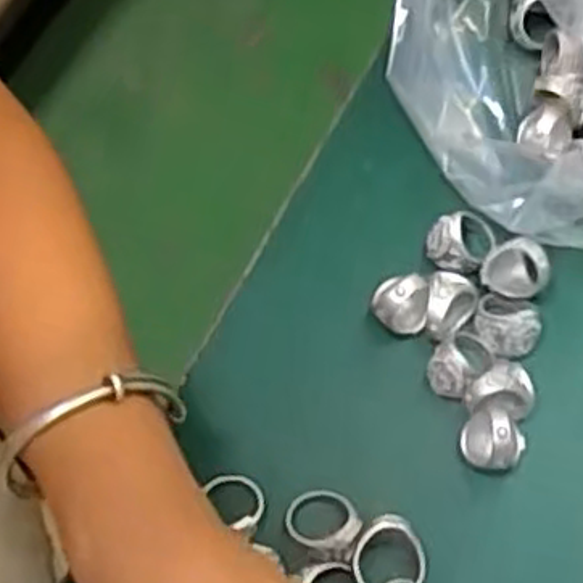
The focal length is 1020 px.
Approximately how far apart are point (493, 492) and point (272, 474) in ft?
0.27

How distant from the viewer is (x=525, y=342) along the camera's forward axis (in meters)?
0.39

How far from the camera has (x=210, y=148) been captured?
1.26 meters

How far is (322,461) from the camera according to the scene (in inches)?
15.21

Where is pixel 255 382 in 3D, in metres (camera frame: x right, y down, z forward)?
(-0.014, 0.036, 0.402)

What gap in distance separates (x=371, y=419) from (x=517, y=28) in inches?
7.47

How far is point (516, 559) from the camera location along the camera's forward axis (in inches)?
14.55

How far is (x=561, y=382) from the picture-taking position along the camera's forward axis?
0.40 m

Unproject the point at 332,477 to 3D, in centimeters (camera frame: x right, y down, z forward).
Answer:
(1.6, 7.0, 38.2)

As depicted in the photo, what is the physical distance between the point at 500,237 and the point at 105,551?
198 mm

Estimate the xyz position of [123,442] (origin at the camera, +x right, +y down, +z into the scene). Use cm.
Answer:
(-4.9, 4.4, 30.6)

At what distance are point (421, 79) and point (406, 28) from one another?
0.073ft

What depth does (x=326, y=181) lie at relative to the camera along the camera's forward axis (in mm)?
427

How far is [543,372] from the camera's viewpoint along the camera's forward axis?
0.40 m

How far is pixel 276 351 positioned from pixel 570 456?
122mm

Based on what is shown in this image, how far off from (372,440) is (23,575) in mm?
133

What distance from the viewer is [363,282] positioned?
16.51 inches

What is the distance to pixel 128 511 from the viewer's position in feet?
0.95
